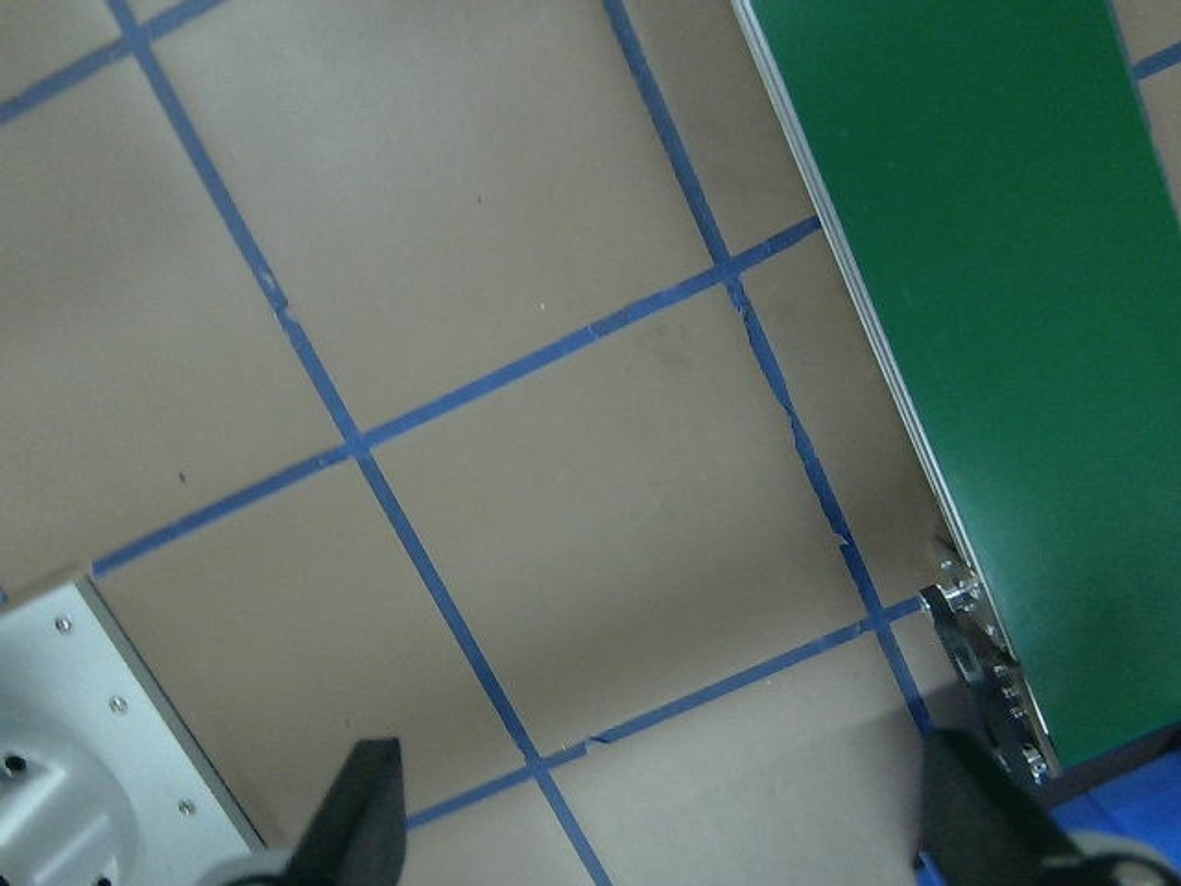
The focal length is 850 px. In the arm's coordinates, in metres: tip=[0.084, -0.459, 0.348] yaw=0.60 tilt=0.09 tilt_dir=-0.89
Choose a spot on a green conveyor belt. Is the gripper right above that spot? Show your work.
Green conveyor belt: at (973, 133)
Spot straight below the gripper: (611, 434)
Offset right in the picture ≈ 0.170 m
Offset up in the picture ≈ 0.154 m
Picture right, in the arm's axes = (cos(yaw), sin(yaw)) = (cos(0.60), sin(0.60)) = (0.825, 0.565)
Picture up, in the arm's axes = (-sin(yaw), cos(yaw)) = (-0.565, 0.825)
Move = offset right · picture right + offset up · picture up = 0.170 · (0.825, 0.565) + 0.154 · (-0.565, 0.825) = (0.053, 0.223) m
Target = tip + move = (0.084, -0.459) + (0.053, 0.223) = (0.137, -0.236) m
Distance to move = √(0.053² + 0.223²) = 0.229 m
Lined up (within 0.02 m)? 0.229 ≥ 0.02, so no
